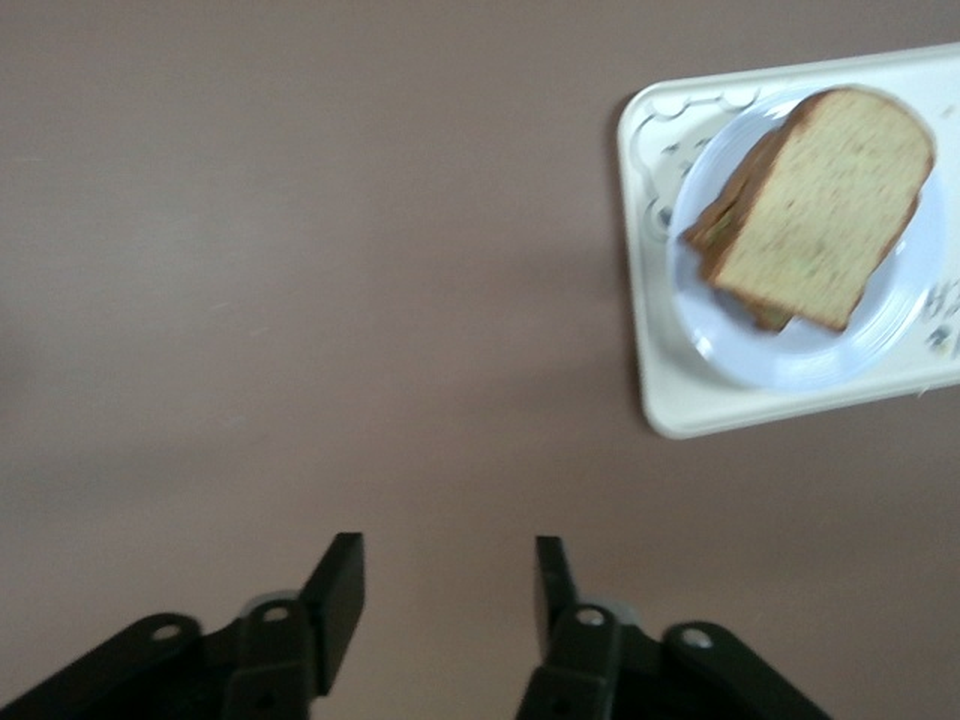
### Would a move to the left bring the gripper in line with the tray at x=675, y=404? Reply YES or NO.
NO

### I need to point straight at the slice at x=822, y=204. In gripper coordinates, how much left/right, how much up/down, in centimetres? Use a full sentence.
The in-plane displacement from the gripper axis to the slice at x=822, y=204 amounts to 23.0 cm to the right and 14.9 cm up.

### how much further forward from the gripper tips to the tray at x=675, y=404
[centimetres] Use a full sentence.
Only counting the approach direction, the tray at x=675, y=404 is forward of the fingertip plane by 31.1 cm.

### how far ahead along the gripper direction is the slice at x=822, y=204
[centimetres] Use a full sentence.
Projected onto the approach axis, the distance from the fingertips to the slice at x=822, y=204 comes to 22.6 cm.

